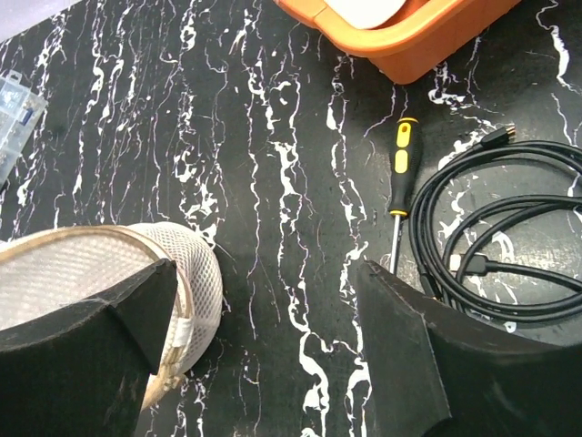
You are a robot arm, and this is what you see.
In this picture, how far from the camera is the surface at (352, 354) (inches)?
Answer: 13.0 inches
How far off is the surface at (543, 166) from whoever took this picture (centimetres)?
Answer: 30.7 centimetres
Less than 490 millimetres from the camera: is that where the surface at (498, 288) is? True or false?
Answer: true
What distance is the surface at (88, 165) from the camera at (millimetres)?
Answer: 543 millimetres
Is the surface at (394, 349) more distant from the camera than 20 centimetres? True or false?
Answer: false
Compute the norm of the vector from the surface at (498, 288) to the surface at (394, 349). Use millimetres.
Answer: 235 millimetres
